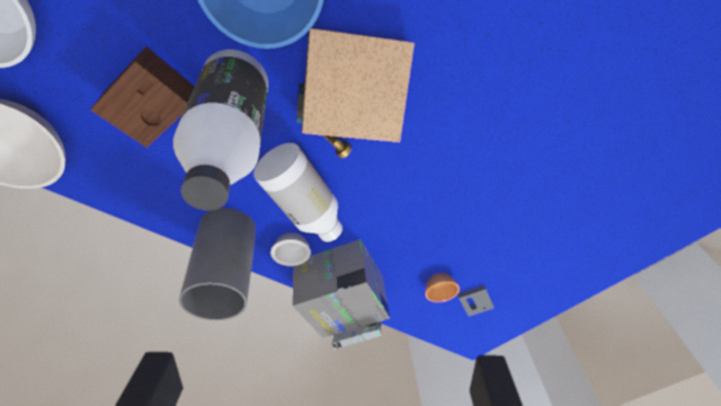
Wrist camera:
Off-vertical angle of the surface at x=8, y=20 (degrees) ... 90 deg
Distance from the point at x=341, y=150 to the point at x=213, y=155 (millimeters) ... 184 mm
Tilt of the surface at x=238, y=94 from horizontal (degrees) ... 90 deg
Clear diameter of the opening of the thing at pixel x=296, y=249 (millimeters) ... 42 mm
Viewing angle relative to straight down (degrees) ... 43 deg
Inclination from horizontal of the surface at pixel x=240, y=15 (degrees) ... 68 deg
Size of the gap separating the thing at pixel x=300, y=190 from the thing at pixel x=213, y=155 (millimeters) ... 52 mm
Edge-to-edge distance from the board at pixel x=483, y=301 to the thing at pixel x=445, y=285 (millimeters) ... 32 mm
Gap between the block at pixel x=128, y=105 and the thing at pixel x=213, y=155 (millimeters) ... 6 mm
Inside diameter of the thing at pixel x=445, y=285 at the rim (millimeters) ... 49 mm
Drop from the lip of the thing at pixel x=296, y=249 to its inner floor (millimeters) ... 17 mm
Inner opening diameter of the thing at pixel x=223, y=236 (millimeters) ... 65 mm
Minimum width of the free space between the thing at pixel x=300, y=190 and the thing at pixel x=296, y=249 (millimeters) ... 32 mm
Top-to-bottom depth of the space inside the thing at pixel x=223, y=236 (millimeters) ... 104 mm
